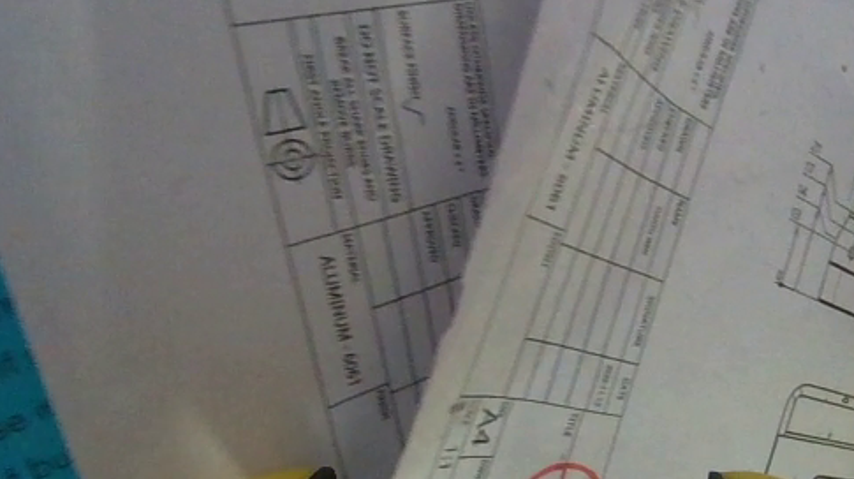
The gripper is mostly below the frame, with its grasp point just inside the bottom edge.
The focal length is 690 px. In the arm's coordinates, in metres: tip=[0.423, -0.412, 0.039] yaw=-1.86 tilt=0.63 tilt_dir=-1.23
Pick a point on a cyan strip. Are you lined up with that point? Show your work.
Cyan strip: pixel (0, 388)
Where the gripper would land, going straight down: (472, 425)
Gap right in the image ≈ -0.059 m
Gap up in the image ≈ 0.016 m
Image right, in the arm's axes = (cos(yaw), sin(yaw)) = (cos(-1.86), sin(-1.86)) = (-0.285, -0.958)
Image up, in the arm's axes = (-sin(yaw), cos(yaw)) = (0.958, -0.285)
Move = gap right × image right + gap up × image up = -0.059 × (-0.285, -0.958) + 0.016 × (0.958, -0.285) = (0.032, 0.052) m
Target = tip + move = (0.423, -0.412) + (0.032, 0.052) = (0.455, -0.360) m
Distance to move = √(0.032² + 0.052²) = 0.061 m
Lined up (within 0.02 m)? 0.061 ≥ 0.02, so no
